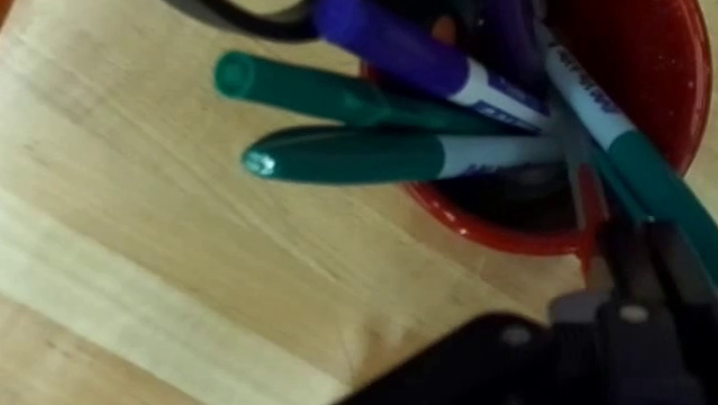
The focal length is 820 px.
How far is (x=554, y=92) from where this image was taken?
0.763 ft

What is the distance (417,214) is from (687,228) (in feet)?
0.38

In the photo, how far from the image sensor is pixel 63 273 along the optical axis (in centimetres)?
26.8

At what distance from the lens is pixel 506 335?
0.380 feet

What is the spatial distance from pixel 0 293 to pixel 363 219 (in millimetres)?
109

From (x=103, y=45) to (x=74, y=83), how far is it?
0.01 metres

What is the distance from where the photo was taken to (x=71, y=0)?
0.27 metres

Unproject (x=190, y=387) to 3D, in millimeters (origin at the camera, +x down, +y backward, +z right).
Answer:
(58, -272, -51)

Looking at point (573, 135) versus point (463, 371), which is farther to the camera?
point (573, 135)

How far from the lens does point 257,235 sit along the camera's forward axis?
27.3 centimetres

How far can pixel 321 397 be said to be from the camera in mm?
275

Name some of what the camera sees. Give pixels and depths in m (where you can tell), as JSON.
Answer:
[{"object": "green marker", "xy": [678, 205]}, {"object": "thin reddish pen", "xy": [590, 201], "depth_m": 0.192}, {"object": "red cup", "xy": [697, 65], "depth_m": 0.200}]

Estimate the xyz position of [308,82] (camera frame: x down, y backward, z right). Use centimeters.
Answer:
(-2.1, -14.6, -0.8)

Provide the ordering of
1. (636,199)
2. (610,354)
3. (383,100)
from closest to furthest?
(610,354) → (383,100) → (636,199)

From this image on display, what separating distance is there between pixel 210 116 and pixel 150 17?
0.04 metres

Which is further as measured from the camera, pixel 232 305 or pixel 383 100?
pixel 232 305

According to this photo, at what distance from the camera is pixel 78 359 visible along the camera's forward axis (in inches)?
10.61

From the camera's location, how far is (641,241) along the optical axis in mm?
150
